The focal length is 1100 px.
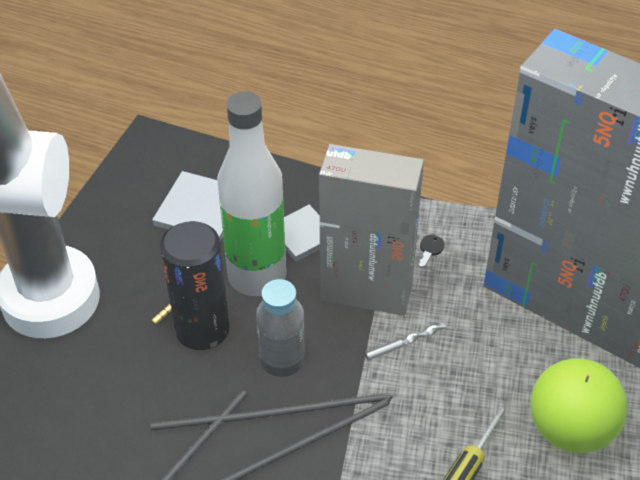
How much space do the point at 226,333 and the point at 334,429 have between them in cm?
14.7

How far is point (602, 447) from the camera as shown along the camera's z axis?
0.955 m

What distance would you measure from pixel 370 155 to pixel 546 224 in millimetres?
171

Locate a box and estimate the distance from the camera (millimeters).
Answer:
(368, 228), 1000 millimeters

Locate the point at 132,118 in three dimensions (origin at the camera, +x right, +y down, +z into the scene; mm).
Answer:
(-424, -275, 2495)

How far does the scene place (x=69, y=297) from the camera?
3.475 ft

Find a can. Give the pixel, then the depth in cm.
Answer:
[195,284], 98.0 cm

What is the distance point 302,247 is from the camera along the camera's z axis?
3.719 ft

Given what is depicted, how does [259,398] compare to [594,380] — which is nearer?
[594,380]

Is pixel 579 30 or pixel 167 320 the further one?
pixel 579 30

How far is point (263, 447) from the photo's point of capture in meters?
0.991

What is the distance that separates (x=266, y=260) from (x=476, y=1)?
6.119 feet

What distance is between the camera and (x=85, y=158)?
2412mm

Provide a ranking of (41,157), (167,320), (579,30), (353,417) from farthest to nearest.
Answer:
(579,30) → (167,320) → (353,417) → (41,157)

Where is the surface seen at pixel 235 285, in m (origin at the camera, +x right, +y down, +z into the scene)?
(-0.084, 0.045, 1.103)

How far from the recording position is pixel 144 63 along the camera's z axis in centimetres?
261.9

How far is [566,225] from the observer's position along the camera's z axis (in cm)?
97.8

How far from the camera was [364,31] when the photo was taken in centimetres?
269.3

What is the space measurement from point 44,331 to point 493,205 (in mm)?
1414
